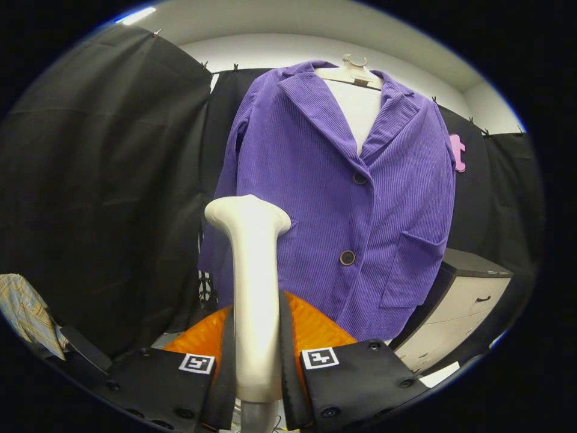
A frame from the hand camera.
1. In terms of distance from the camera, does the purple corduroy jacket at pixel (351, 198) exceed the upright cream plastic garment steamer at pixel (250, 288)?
Yes
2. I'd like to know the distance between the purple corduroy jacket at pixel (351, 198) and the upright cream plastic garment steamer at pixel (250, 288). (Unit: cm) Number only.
20.8
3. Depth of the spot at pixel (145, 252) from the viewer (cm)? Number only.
72.3
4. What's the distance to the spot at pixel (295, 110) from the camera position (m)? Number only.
0.276
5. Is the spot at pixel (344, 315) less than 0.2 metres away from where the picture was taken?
No
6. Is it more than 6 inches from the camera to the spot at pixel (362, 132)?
Yes
